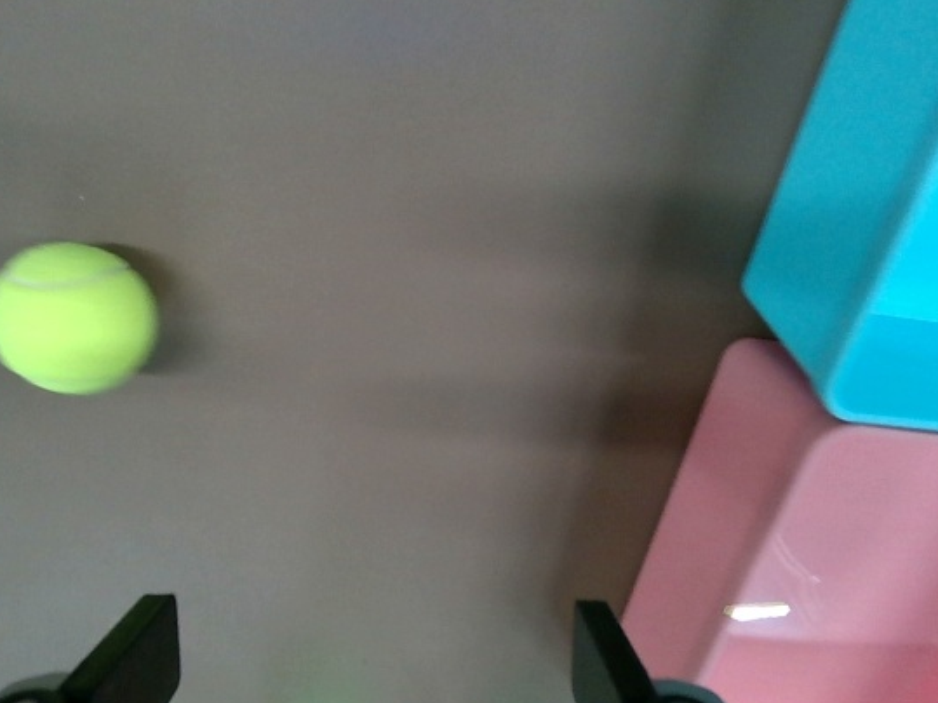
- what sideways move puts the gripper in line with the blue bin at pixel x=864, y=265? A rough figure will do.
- 0.16 metres to the right.
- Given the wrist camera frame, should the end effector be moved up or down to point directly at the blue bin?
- Up.
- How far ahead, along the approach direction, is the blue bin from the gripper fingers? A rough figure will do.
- 0.08 metres.
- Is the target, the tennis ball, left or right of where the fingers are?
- Left.
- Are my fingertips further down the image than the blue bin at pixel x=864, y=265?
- Yes.
